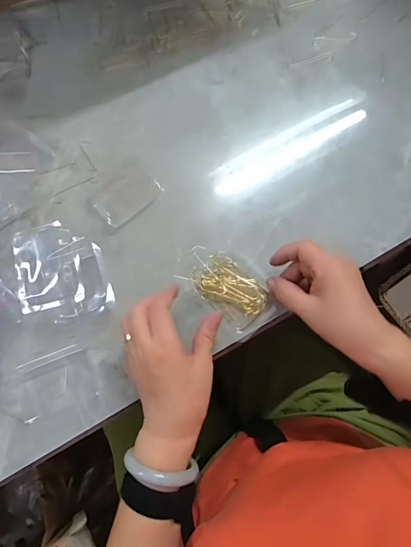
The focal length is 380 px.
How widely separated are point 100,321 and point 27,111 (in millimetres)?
304

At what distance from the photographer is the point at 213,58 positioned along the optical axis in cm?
51.9

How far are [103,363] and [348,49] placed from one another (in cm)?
52.2

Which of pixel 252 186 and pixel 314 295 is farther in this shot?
pixel 252 186

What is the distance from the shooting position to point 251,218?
446 millimetres

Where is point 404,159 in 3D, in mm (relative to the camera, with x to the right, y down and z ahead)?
(251, -144, 474)

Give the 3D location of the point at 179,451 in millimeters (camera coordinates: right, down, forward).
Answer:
(-23, 156, 328)

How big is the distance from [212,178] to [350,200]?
0.171m

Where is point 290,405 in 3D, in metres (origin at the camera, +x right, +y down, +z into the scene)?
(0.123, 0.191, 0.544)

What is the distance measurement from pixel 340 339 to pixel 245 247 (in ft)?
0.477

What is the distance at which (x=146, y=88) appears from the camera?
51.0cm

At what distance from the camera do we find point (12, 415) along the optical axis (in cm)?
38.7

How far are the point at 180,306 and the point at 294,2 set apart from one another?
0.479 metres

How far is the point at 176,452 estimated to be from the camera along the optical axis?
0.327 m

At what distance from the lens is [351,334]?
342mm

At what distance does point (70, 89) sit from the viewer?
51.3 cm

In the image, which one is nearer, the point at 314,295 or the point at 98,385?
the point at 314,295

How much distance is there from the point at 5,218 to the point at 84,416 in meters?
0.250

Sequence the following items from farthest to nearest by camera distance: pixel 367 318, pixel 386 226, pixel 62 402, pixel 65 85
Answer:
1. pixel 65 85
2. pixel 386 226
3. pixel 62 402
4. pixel 367 318

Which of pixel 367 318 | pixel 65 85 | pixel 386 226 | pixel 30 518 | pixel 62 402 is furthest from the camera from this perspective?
pixel 30 518

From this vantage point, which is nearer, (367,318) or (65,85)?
(367,318)

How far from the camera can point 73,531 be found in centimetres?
61.3

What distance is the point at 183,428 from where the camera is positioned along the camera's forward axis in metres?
0.330
